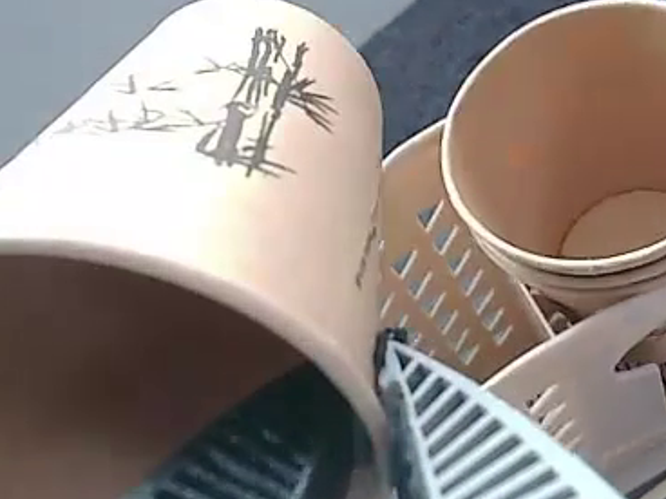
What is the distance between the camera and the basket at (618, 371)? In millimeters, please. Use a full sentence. From where the picture was taken, the basket at (618, 371) is about 226 millimeters away.
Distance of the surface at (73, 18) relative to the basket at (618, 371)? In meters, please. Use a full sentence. The distance from the basket at (618, 371) to the surface at (73, 18) is 0.298 meters.
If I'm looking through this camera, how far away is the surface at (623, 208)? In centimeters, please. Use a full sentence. Seen from the camera, the surface at (623, 208) lies at a depth of 25.6 centimeters.
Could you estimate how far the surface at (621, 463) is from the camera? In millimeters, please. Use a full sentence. Seen from the camera, the surface at (621, 463) lies at a depth of 290 millimeters.
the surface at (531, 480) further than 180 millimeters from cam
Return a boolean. False
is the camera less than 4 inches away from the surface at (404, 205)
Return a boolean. False
